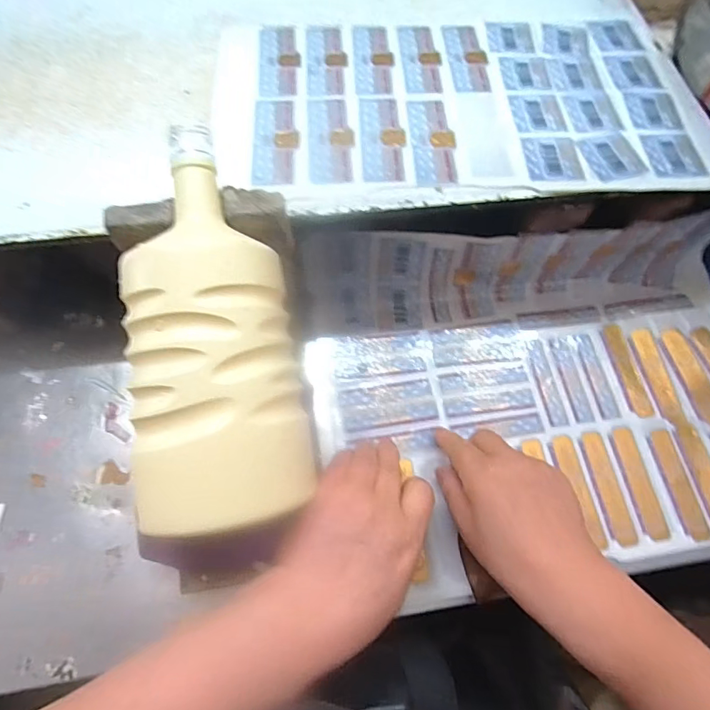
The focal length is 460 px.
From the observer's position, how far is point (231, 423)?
273 mm

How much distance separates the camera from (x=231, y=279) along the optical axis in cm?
29.3

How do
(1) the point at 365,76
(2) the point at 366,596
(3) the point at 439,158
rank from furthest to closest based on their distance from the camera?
(1) the point at 365,76 > (3) the point at 439,158 > (2) the point at 366,596

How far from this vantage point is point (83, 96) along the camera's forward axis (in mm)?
397

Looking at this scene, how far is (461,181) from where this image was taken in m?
0.357

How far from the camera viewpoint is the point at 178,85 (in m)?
0.404

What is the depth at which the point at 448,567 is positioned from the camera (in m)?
0.361

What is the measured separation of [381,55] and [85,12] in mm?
288

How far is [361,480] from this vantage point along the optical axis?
32.3cm

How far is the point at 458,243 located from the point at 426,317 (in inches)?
3.01

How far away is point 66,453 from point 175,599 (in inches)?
6.05

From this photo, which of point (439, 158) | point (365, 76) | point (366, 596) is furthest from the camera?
point (365, 76)

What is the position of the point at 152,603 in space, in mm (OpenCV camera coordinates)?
(-153, 188, 352)

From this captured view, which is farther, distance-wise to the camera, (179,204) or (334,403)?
(334,403)

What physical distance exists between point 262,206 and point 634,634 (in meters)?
0.348

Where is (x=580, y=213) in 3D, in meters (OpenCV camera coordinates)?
(0.183, -0.115, 0.378)

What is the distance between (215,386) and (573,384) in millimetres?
328

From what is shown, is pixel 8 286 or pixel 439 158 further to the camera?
pixel 8 286

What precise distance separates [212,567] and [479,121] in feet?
1.323

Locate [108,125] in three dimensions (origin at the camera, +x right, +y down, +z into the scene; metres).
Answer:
(-0.204, -0.190, 0.385)

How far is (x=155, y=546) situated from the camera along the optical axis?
330 mm

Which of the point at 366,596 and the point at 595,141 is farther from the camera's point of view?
the point at 595,141

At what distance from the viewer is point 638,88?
40.2 centimetres
